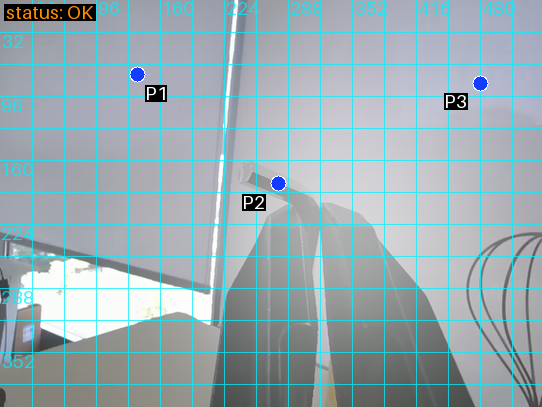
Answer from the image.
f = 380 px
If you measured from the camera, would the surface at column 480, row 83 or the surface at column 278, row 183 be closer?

surface at column 278, row 183

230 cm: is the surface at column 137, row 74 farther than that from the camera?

No.

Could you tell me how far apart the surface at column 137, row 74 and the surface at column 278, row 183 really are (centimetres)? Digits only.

102.2

